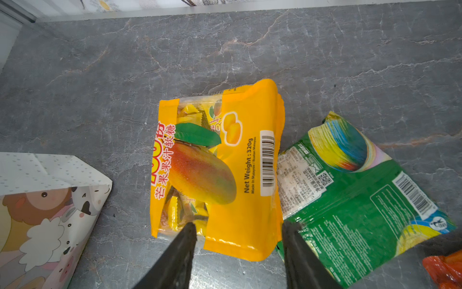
Is pulling the yellow-orange packet @ (217,141) to the right in the photo a way to move it away from the green packet @ (366,214)?
A: no
B: yes
A: no
To pass between the green packet @ (366,214) and the yellow-orange packet @ (217,141) without going around either, which side of the yellow-orange packet @ (217,141) should the fingers skim past, right or left?
A: right
B: left
A: right
Would the green packet @ (366,214) have a bigger row number than the yellow-orange packet @ (217,141) in an image array where row 0 is the top?
A: no
B: yes
B: yes
If pixel rows were numbered from the bottom of the photo upward, which of the green packet @ (366,214) or the yellow-orange packet @ (217,141) would sit on a lower-numbered row?
A: the green packet
B: the yellow-orange packet
A: the green packet
